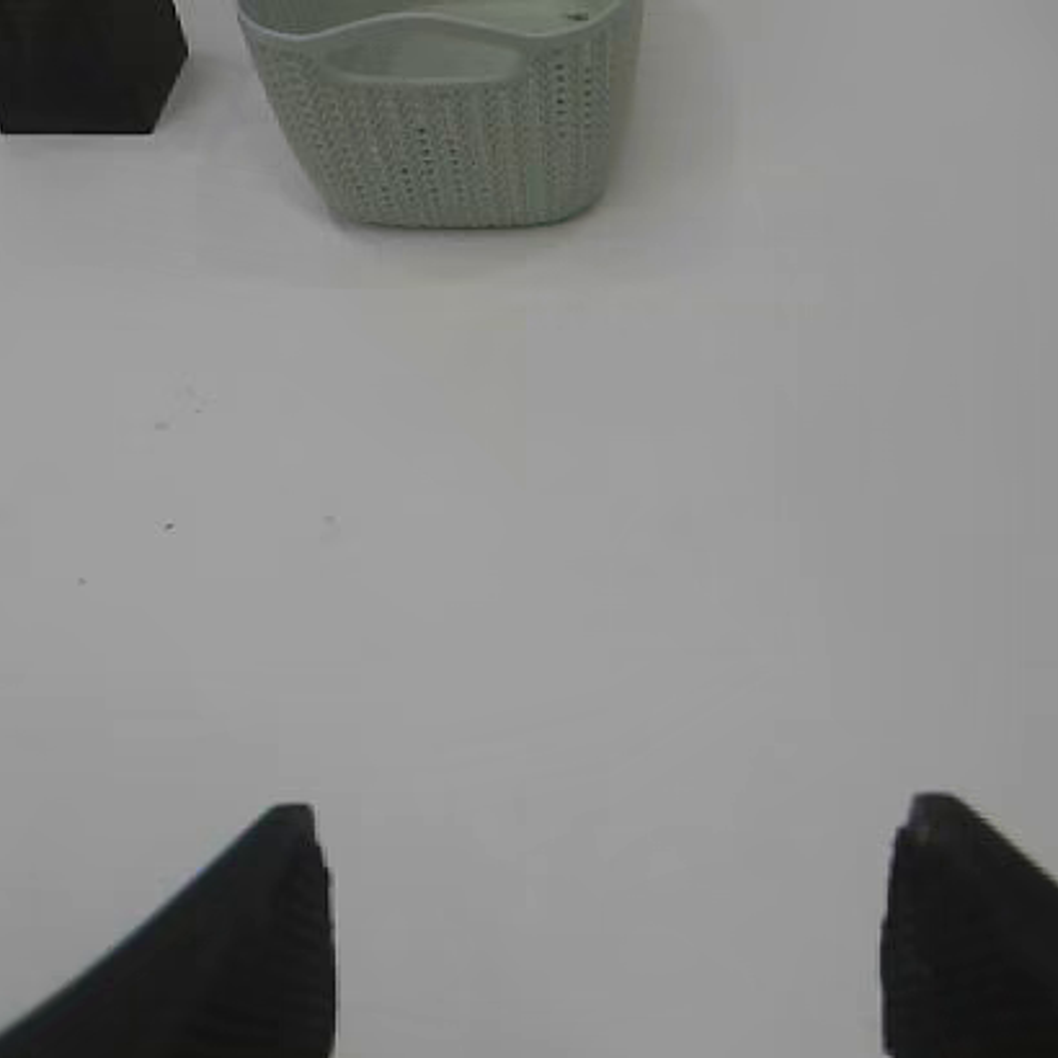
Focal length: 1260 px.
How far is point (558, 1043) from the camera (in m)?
0.327
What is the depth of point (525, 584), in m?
0.417
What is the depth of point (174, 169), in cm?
56.6
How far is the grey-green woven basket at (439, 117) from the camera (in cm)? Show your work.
Real size: about 13.6 cm
Edge pixels: (274, 114), (625, 114)
Size in pixels = 625 - 274 = 351 px
Distance from the camera = focal length * real size / size in pixels = 1260 * 13.6 / 351 = 48.8 cm
